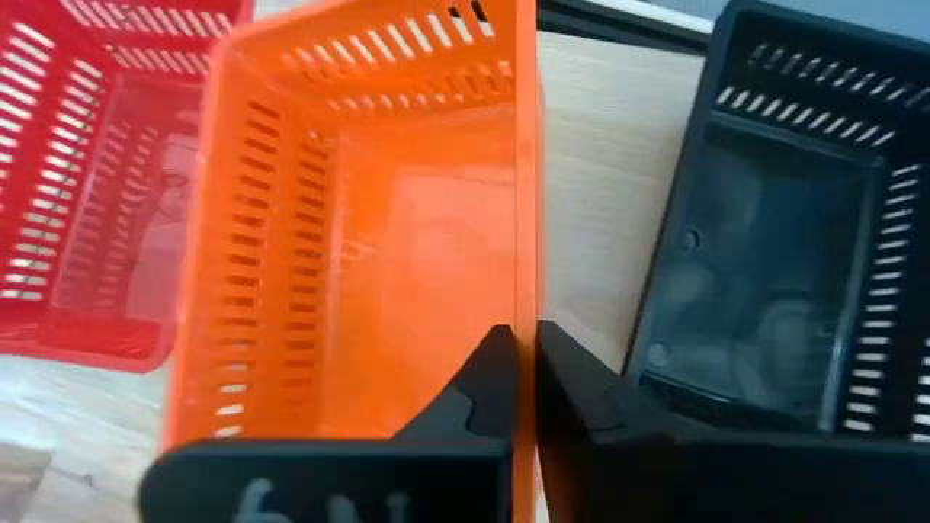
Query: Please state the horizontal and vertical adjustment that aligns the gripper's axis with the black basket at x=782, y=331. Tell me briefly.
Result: The gripper should go 14.1 centimeters right and 5.4 centimeters down.
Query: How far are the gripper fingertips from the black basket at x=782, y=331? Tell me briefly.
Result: The black basket at x=782, y=331 is 18.4 centimeters away.
